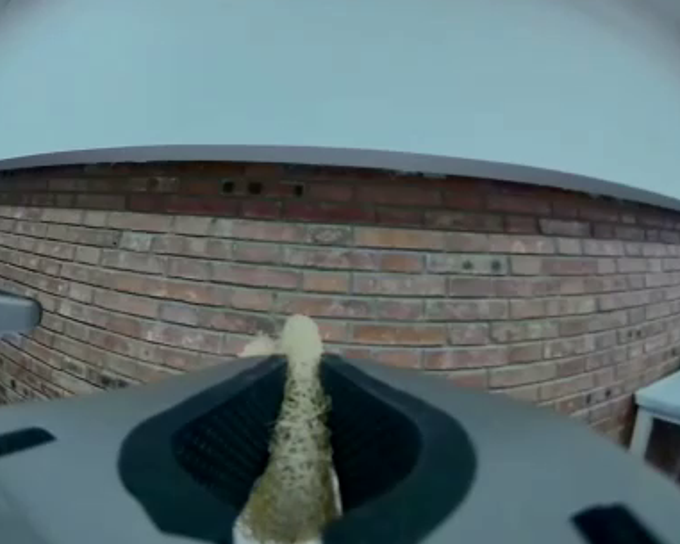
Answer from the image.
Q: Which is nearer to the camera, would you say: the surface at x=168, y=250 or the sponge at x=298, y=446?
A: The sponge at x=298, y=446.
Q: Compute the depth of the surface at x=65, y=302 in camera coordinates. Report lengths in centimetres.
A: Its depth is about 59.5cm.
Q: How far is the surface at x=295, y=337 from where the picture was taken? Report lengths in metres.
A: That's 0.128m.
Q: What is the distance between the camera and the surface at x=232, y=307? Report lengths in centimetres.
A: Maybe 63.7cm.
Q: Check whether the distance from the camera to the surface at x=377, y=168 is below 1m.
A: Yes
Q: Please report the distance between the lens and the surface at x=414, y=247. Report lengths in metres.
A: I'd say 0.678m.
